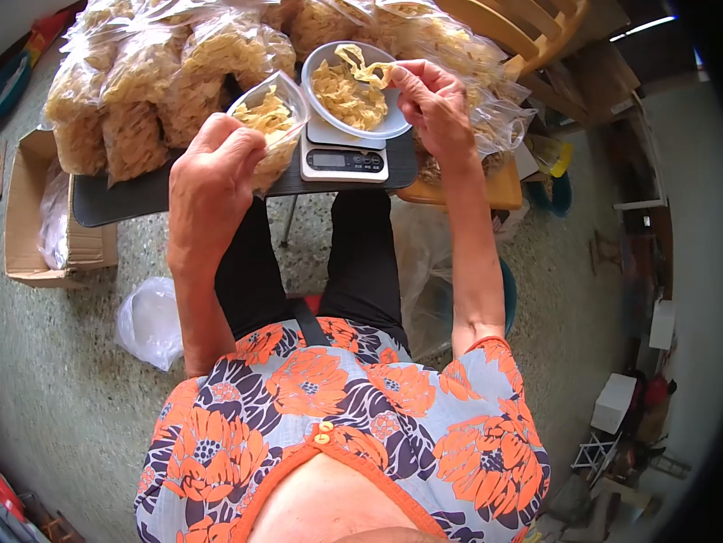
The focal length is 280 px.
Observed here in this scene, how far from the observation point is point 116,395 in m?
0.675

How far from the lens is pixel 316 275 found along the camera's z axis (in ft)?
3.039

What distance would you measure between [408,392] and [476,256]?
0.587 feet

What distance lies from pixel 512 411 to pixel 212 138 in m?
0.361

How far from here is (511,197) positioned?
0.684 meters

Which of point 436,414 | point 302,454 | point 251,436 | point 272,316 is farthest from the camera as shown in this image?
point 272,316

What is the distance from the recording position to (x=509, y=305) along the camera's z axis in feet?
3.563

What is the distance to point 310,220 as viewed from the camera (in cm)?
91.2

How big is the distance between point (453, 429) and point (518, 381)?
106 mm

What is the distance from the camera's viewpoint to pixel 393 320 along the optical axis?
50.5 cm

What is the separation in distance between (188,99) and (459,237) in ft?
1.218

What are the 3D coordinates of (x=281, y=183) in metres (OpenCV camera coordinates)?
(-0.117, -0.131, 0.384)

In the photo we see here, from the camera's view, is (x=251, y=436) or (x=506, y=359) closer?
(x=251, y=436)

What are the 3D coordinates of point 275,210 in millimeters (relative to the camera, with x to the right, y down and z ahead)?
(-280, -199, 862)

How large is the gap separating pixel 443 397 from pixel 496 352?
82mm

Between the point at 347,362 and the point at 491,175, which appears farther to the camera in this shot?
the point at 491,175

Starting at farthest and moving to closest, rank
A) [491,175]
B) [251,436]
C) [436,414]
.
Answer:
[491,175] → [436,414] → [251,436]

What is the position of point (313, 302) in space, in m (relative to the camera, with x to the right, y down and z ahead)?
(-0.097, 0.063, 0.555)

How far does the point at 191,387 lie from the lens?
24.7 cm

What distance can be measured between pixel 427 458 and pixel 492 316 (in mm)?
202

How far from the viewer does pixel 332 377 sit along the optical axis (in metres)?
0.291

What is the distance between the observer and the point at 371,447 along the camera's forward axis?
0.642ft
